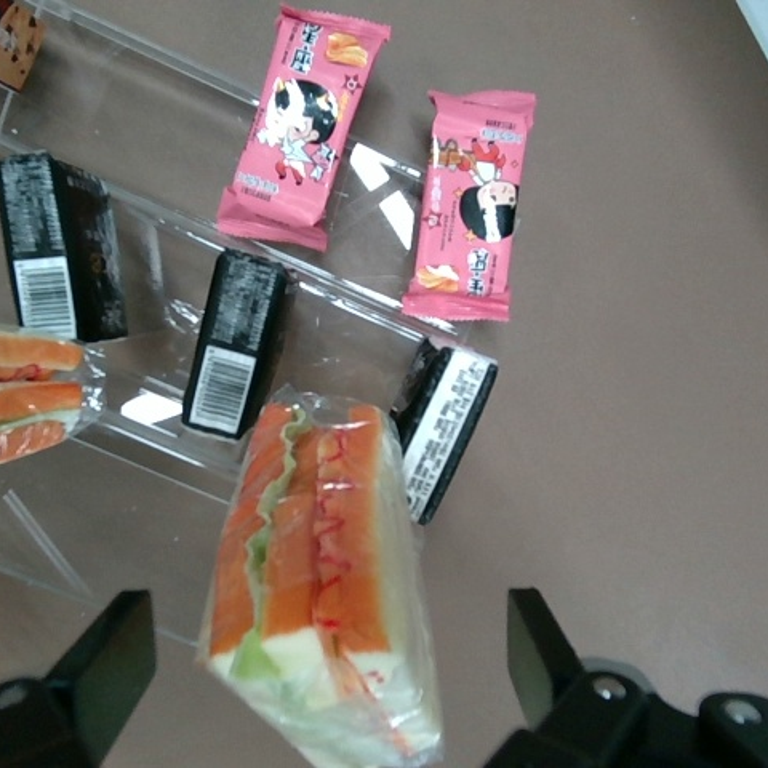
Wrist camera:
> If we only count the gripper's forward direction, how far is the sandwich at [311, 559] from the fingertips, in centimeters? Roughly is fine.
1 centimeter
